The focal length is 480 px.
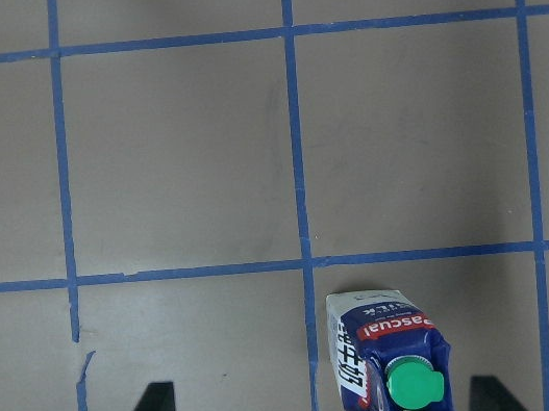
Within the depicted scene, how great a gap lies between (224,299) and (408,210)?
8.27 inches

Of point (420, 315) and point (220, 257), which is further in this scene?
point (220, 257)

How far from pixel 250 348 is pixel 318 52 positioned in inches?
12.25

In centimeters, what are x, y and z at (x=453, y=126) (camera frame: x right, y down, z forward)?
(18.2, -8.0, 49.0)

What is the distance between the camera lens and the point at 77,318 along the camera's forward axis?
50.7 centimetres

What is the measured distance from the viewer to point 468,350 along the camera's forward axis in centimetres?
49.1

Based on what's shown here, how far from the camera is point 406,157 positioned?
492 millimetres

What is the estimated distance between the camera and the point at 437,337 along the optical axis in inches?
12.59

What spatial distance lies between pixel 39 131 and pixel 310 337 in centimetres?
35.2

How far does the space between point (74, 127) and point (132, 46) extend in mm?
103

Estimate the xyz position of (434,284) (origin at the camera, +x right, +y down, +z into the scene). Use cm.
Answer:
(16.4, 8.1, 49.2)

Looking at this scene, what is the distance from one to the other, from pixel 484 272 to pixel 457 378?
0.11 meters

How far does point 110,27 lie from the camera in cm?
50.2

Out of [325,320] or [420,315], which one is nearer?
[420,315]

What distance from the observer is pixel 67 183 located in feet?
1.66

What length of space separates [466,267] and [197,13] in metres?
0.38

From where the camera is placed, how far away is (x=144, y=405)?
5.05 inches

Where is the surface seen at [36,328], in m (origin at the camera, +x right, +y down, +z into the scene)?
(-0.248, 0.129, 0.508)

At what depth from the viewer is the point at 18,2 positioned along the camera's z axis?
50.5 cm

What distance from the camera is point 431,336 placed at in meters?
0.32
